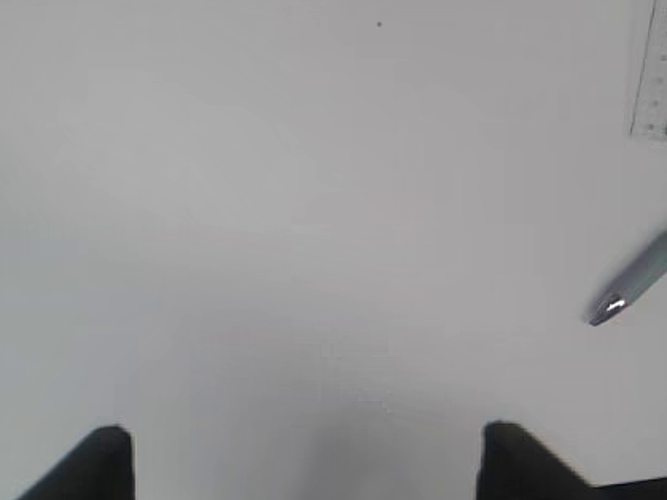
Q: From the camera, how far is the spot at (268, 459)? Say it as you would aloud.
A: Fourteen inches
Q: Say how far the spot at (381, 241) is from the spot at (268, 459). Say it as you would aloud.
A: Four inches
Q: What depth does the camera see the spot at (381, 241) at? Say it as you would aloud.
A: Fourteen inches
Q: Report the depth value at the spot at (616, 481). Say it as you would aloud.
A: Fourteen inches
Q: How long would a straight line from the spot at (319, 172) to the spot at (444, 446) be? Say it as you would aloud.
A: Five inches
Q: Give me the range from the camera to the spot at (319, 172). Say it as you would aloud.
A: Fourteen inches
